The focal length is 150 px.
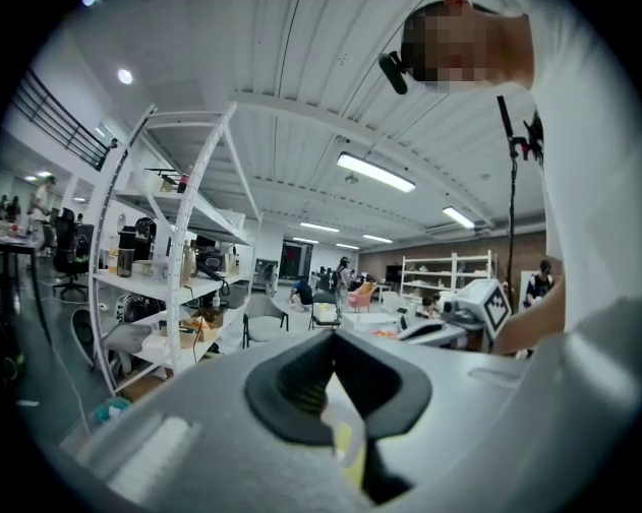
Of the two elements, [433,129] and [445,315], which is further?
[433,129]

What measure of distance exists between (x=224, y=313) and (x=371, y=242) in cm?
489.4

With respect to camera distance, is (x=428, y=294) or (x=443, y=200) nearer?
(x=443, y=200)

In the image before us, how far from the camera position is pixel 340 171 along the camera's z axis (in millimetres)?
2475

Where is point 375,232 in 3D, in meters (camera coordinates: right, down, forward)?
(1.899, -0.849, 5.081)

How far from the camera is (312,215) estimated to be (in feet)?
16.121

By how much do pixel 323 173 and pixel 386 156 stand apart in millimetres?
1154

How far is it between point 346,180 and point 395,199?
1644 mm

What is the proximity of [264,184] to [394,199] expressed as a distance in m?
2.876

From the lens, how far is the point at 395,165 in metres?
2.031

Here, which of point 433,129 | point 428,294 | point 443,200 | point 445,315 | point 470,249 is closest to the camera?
point 445,315

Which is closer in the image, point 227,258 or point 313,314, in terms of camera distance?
point 227,258

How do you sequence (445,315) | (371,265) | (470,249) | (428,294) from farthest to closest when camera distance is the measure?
(371,265) > (428,294) > (470,249) > (445,315)

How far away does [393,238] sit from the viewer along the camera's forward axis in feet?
16.333

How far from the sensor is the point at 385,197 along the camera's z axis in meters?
3.113

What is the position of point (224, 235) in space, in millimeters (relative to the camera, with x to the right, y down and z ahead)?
(-1010, -221, 1459)

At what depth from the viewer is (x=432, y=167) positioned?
1765 mm

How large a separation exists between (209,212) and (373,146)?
1803 mm

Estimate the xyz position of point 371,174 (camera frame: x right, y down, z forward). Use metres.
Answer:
(0.674, -1.111, 1.848)

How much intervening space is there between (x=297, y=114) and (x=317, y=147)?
30.97 inches

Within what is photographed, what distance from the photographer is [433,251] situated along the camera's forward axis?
170.53 inches

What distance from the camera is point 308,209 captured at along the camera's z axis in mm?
4451

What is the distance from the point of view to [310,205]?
162.42 inches
